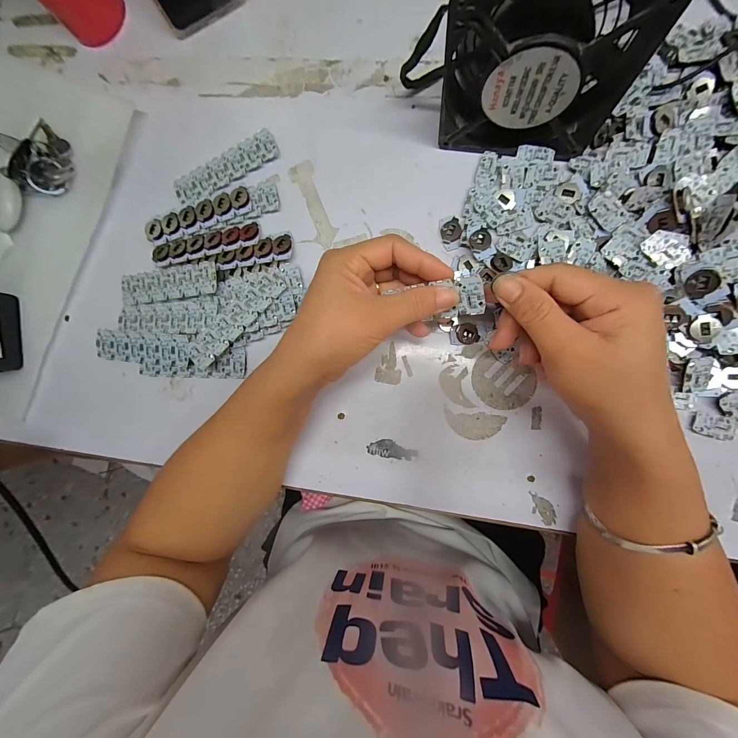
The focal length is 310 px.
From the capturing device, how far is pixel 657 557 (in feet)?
0.66

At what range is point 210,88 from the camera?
0.31 metres

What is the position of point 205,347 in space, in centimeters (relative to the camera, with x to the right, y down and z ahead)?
(-14.9, -2.0, 28.2)

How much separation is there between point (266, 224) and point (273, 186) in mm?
37

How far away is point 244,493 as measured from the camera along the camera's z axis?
0.788 feet

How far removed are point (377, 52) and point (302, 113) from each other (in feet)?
0.29

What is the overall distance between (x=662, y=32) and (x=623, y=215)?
112mm

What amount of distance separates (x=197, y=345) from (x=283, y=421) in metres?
0.12

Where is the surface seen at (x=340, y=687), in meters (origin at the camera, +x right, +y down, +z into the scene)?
(-0.015, 0.164, 0.160)

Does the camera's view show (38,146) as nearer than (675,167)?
No

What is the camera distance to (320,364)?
0.697 feet

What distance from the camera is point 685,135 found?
24.4 cm

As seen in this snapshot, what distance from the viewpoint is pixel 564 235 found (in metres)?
0.26

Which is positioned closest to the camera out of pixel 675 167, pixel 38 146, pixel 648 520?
pixel 648 520

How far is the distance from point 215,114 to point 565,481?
0.48m

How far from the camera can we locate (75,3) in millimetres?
297

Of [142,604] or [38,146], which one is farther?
[38,146]

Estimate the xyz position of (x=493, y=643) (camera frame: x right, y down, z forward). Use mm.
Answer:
(77, 169, 191)

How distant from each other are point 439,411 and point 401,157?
23.7 cm

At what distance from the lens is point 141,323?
302mm

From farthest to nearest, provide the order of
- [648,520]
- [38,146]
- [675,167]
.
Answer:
[38,146] → [675,167] → [648,520]

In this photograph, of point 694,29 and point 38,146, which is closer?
point 694,29

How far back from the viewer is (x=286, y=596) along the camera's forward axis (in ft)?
0.76
